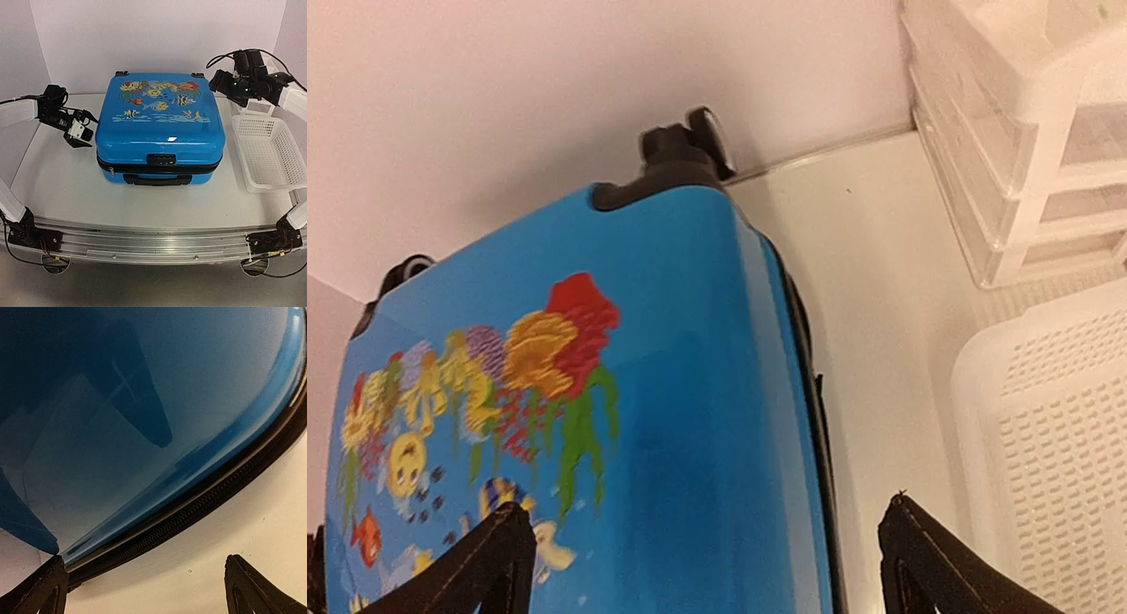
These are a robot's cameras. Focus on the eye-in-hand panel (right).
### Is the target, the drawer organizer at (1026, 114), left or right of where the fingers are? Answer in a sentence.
For alignment with the drawer organizer at (1026, 114), the direction of travel is right.

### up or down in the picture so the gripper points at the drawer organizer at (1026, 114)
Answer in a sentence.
For the fingers to point right at the drawer organizer at (1026, 114), the wrist-cam view says move up.

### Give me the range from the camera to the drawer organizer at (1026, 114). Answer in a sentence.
The drawer organizer at (1026, 114) has a depth from the camera of 0.164 m.

